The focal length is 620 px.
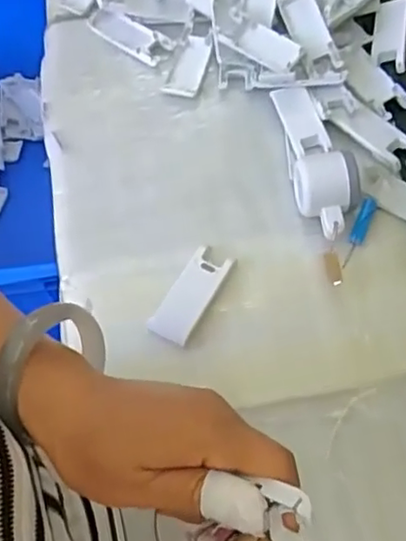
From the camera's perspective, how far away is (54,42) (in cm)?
77.3

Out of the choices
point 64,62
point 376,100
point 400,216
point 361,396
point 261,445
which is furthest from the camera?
point 64,62

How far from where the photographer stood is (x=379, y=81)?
699mm

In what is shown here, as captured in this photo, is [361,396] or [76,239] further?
[76,239]

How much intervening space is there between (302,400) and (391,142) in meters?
0.29

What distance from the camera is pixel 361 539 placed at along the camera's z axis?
491 mm

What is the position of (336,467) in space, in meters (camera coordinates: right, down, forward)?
(0.117, 0.172, 0.521)

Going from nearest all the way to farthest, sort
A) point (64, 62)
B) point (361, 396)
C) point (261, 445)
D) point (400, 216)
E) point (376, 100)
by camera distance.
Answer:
point (261, 445) < point (361, 396) < point (400, 216) < point (376, 100) < point (64, 62)

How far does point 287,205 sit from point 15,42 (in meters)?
0.61

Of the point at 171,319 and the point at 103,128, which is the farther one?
the point at 103,128

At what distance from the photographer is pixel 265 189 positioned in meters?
0.64

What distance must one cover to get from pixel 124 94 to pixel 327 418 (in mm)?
425

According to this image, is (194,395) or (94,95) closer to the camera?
(194,395)

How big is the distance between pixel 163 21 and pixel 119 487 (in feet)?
2.08

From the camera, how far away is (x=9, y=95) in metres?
1.07

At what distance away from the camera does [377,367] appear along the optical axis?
1.786 feet

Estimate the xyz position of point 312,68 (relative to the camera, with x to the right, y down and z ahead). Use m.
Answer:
(0.121, -0.219, 0.699)

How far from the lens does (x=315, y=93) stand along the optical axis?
68.8 centimetres

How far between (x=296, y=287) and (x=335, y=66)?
0.27 metres

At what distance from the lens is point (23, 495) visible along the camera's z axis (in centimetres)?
27.6

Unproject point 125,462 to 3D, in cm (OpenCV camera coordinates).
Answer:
(-3.3, 8.2, 26.0)

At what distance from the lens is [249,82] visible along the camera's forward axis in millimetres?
714

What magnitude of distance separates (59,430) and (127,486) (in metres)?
0.04
